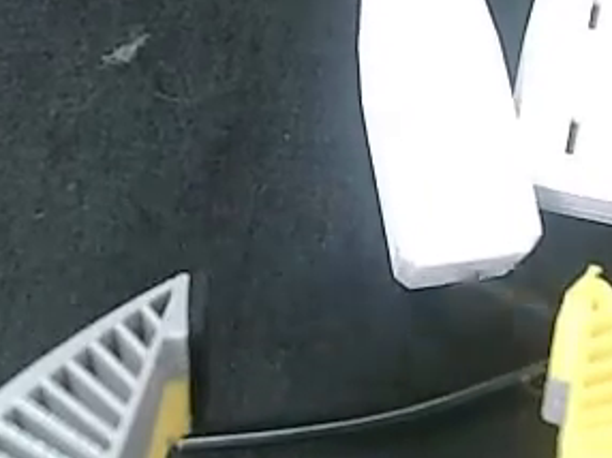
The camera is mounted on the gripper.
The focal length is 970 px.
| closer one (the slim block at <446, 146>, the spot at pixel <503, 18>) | the slim block at <446, 146> |
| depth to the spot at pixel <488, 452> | 0.165 meters |
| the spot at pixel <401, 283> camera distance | 0.155 meters |
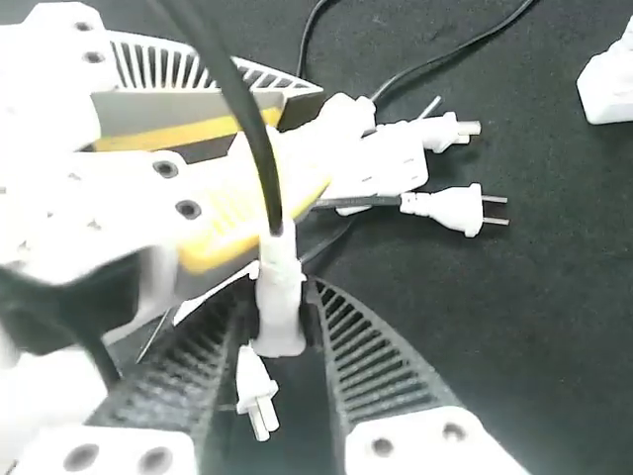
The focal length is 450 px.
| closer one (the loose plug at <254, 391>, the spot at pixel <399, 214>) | the loose plug at <254, 391> |
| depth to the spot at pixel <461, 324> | 0.208 meters |
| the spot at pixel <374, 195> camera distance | 0.217 meters |
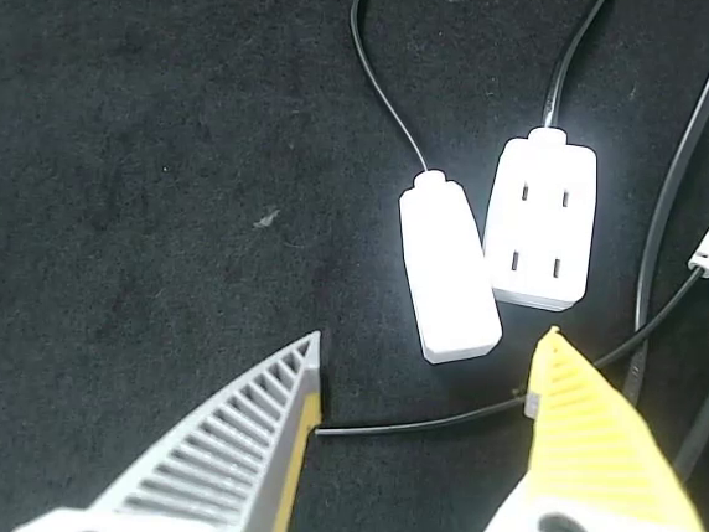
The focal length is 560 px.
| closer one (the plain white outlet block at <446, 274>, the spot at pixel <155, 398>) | the plain white outlet block at <446, 274> |
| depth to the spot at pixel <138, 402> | 0.174 meters |
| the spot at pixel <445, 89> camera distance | 0.190 meters |
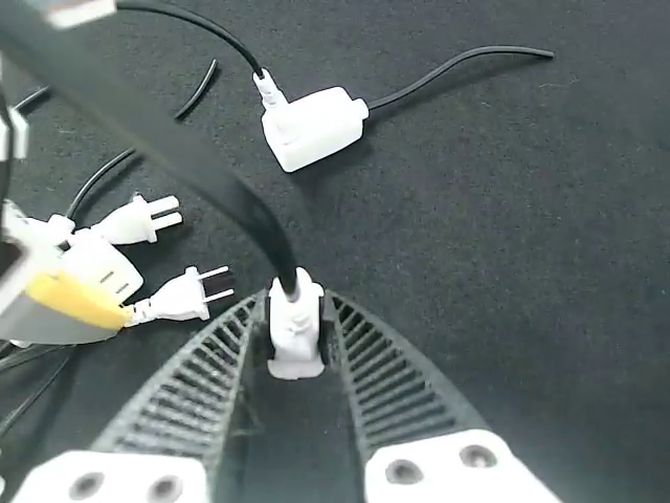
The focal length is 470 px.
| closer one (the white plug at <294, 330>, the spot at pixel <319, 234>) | the white plug at <294, 330> |
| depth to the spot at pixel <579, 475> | 0.181 meters |
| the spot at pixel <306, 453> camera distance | 0.190 meters |
